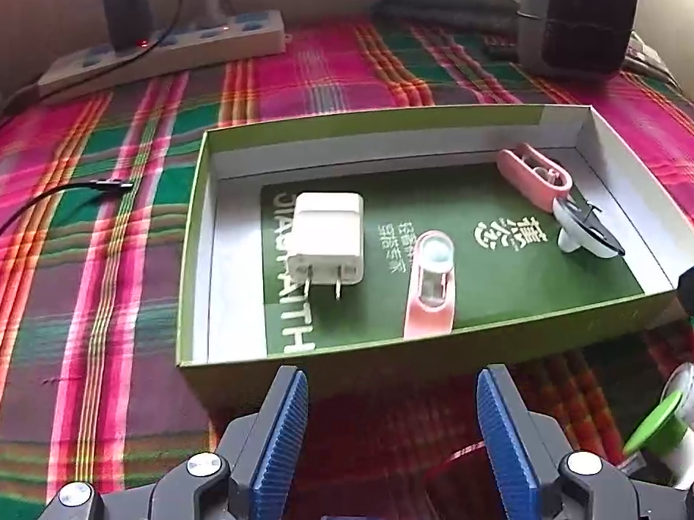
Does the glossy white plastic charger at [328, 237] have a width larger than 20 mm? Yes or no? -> yes
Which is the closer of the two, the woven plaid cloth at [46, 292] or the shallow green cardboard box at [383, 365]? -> the shallow green cardboard box
